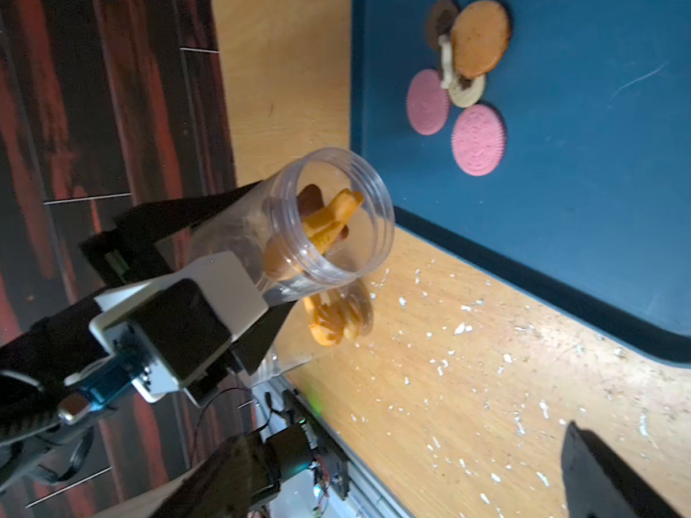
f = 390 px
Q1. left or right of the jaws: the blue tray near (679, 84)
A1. Right

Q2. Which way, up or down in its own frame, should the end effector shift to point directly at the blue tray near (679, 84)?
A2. Up

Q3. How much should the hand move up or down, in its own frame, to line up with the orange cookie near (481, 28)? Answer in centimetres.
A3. 8.8 cm up

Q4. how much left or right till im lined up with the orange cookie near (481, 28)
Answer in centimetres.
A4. 4.6 cm to the right

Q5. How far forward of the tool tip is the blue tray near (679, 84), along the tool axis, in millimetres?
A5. 117 mm

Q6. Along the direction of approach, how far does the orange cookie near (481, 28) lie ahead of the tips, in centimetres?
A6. 19.8 cm

